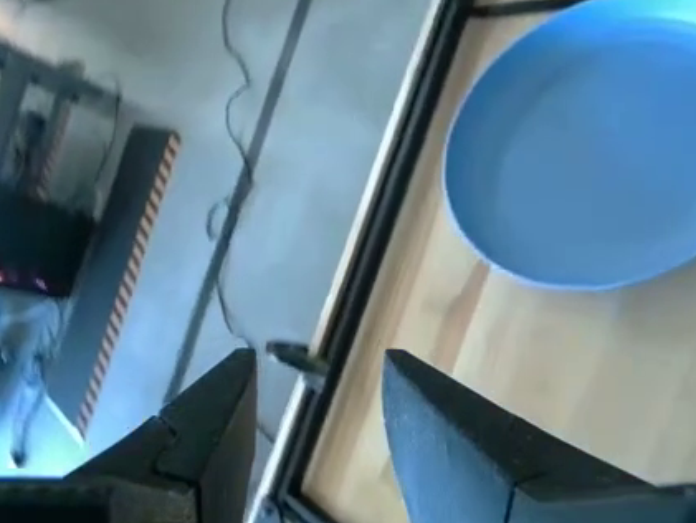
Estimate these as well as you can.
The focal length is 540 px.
Should the jaws be shifted right to match up with the pale blue plate at pixel column 622, row 138?
yes
Vertically, in the tool's frame, how far is it from the tool tip's line to the pale blue plate at pixel column 622, row 138? Reply in plain English.
The up/down move of the end effector in its own frame that lines it up with the pale blue plate at pixel column 622, row 138 is 2.4 cm up.
Tell me the along-axis distance from the gripper's tips to the pale blue plate at pixel column 622, row 138. Reply in plain English.
For the fingertips to be even with the pale blue plate at pixel column 622, row 138, the arm must advance 26.7 cm.
